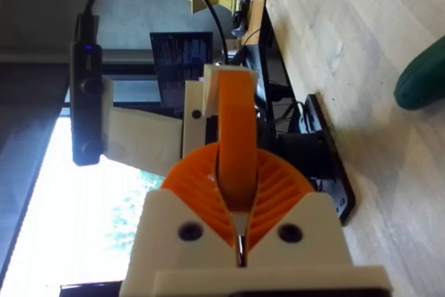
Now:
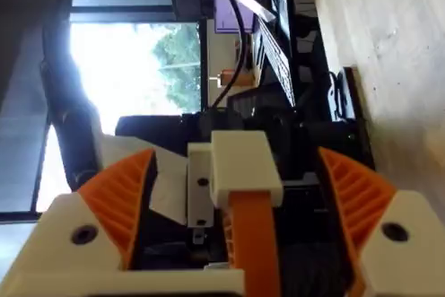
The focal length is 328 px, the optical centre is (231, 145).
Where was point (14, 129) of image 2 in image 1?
out of view
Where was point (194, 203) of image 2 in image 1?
[188, 141]
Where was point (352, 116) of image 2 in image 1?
[319, 128]
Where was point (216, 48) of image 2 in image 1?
hidden
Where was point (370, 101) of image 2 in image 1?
[332, 111]
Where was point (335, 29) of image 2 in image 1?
[300, 72]
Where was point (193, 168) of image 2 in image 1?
[189, 105]
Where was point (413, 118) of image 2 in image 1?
[362, 104]
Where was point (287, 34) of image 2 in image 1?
[263, 95]
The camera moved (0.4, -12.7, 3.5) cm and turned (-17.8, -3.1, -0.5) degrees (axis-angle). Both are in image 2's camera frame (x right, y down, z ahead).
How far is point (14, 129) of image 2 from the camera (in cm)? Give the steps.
In image 1: out of view, so can't triangulate
Estimated depth ≈ 230.9 cm
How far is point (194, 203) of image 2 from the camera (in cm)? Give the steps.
In image 1: (188, 141)
Lens distortion: small
Without the rotation = (188, 141) rotated by (17.8, 3.1, 0.5) degrees = (205, 35)
Parallax in y = 35 - 203 = -168 px
Pixels from centre = 35 - 145 = -110 px
Depth = (focal length · move down - pixels from centre · move ahead) / parallax = (328 · (-12.7) - (-110) · 3.5) / (-168) = (-4165.6 - (-385)) / (-168) = -3780.6 / (-168) = 22.5 cm
